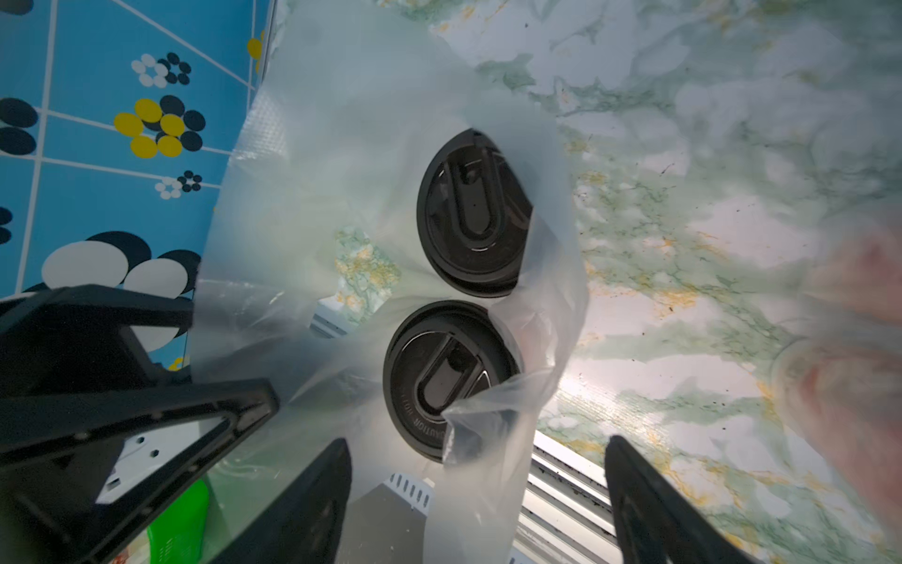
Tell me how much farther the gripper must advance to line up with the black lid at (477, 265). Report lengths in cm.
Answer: roughly 8.4 cm
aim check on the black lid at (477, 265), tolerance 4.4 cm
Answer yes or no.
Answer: yes
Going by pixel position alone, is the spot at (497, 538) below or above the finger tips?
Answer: below
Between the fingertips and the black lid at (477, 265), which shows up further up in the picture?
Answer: the black lid at (477, 265)
